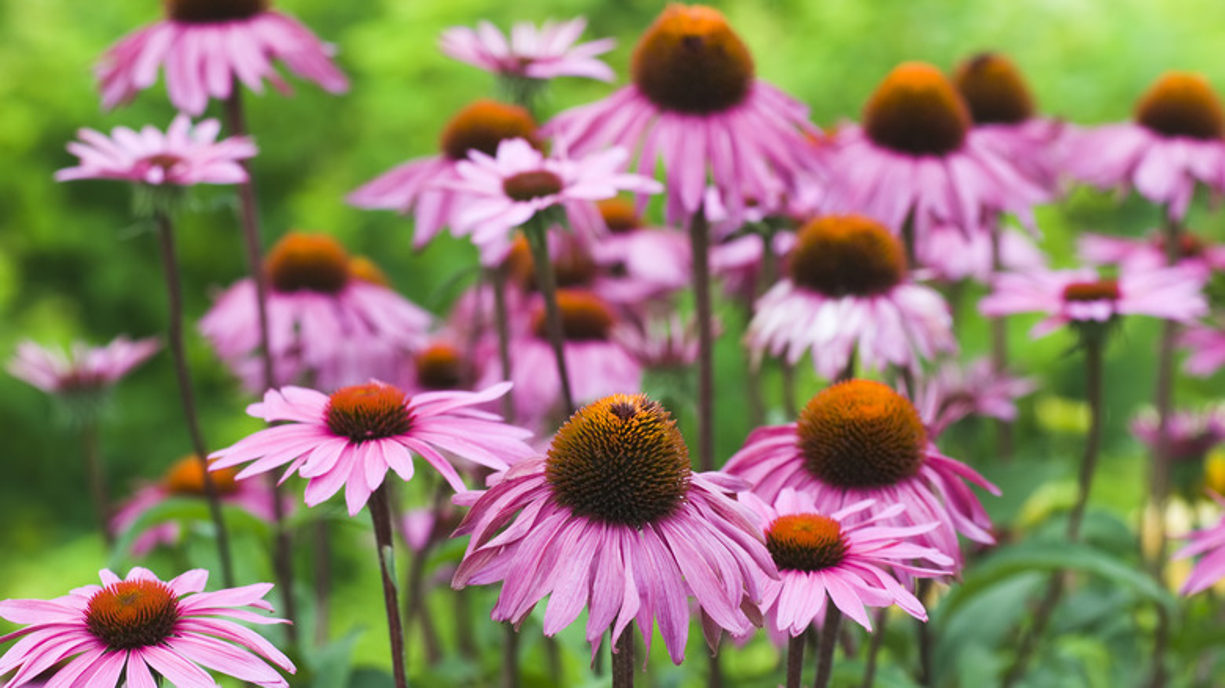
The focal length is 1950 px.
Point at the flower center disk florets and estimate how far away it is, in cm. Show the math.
Location: (619, 462)
Opposite edges: (547, 461), (688, 464)
Apparent size = sqrt((688 - 547)^2 + (464 - 461)^2) = 141 px
Real size: about 3.4 cm
Depth = focal length * real size / apparent size = 1950 * 3.4 / 141 = 47.0 cm
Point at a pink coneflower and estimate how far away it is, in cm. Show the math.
Location: (616, 533)
Opposite edges: (468, 514), (767, 552)
Apparent size = sqrt((767 - 468)^2 + (552 - 514)^2) = 301 px
Real size: about 7.1 cm
Depth = focal length * real size / apparent size = 1950 * 7.1 / 301 = 46.0 cm
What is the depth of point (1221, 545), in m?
0.576
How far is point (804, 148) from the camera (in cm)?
67.4
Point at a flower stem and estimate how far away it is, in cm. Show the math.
Location: (267, 366)
Opposite edges: (234, 84), (296, 644)
Apparent size = sqrt((296 - 234)^2 + (644 - 84)^2) = 563 px
Real size: about 20.2 cm
Depth = focal length * real size / apparent size = 1950 * 20.2 / 563 = 70.0 cm
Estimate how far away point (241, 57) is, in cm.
70.1
